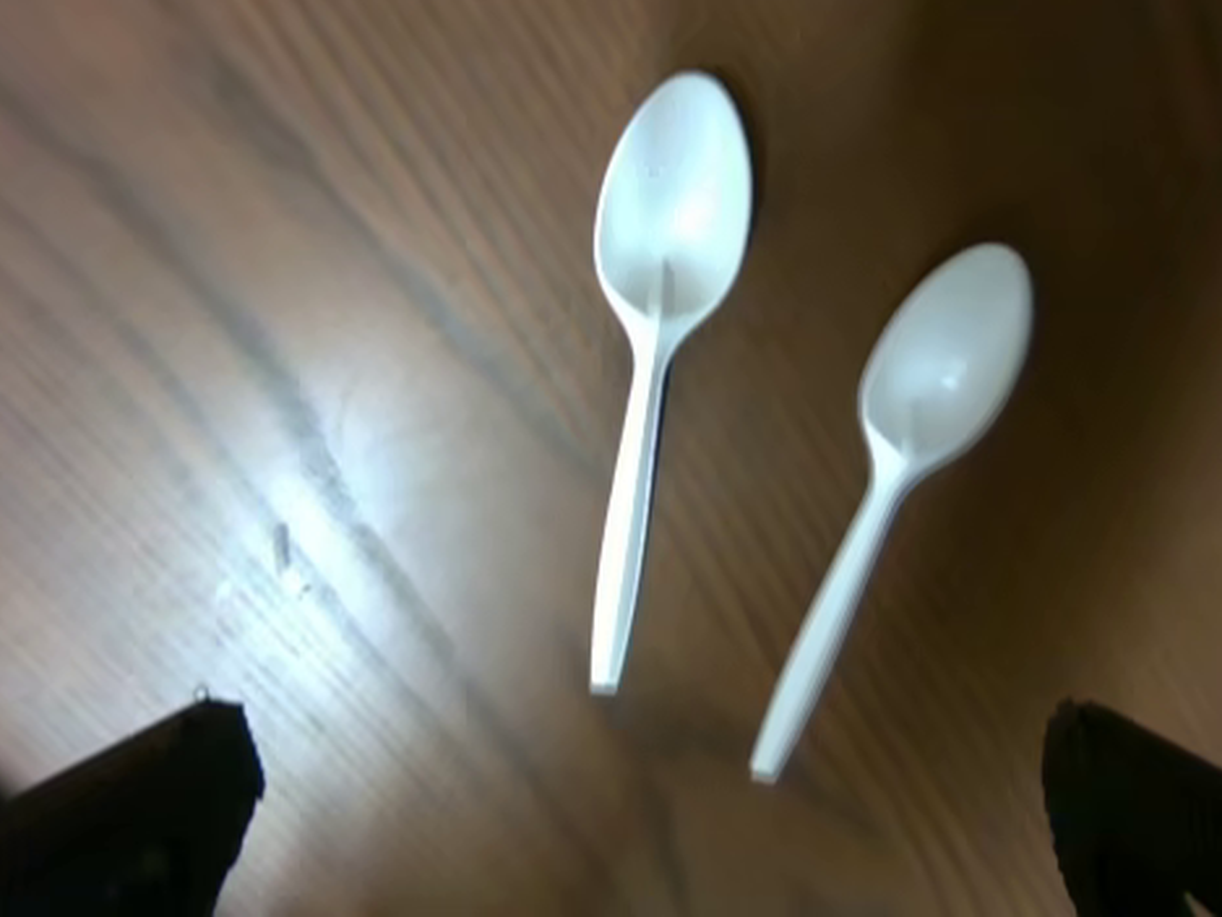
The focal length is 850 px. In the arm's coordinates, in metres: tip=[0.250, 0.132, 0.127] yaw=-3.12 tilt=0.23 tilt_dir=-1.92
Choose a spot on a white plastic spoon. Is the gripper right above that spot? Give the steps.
White plastic spoon: at (670, 235)
Going straight down, the gripper lands at: (593, 448)
Error right in the picture ~ 0.019 m
Error up in the picture ~ 0.057 m
Picture right, in the arm's axes = (cos(yaw), sin(yaw)) = (cos(-3.12), sin(-3.12)) = (-1.000, -0.022)
Picture up, in the arm's axes = (-sin(yaw), cos(yaw)) = (0.022, -1.000)
Move = error right * picture right + error up * picture up = 0.019 * (-1.000, -0.022) + 0.057 * (0.022, -1.000) = (-0.018, -0.057) m
Target = tip + move = (0.250, 0.132) + (-0.018, -0.057) = (0.232, 0.075) m
Distance to move = sqrt((-0.018)**2 + (-0.057)**2) = 0.060 m
Lined up (within 0.02 m)? 0.060 >= 0.02, so no
